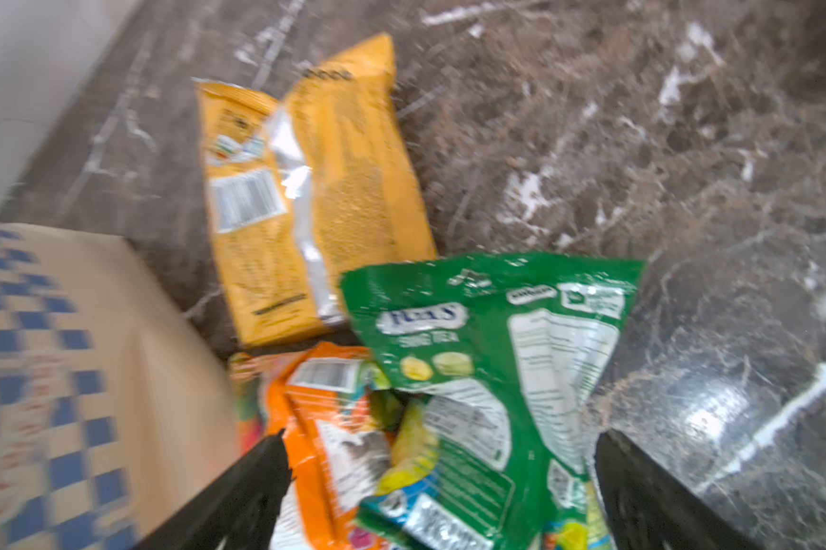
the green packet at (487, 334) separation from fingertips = 6 cm
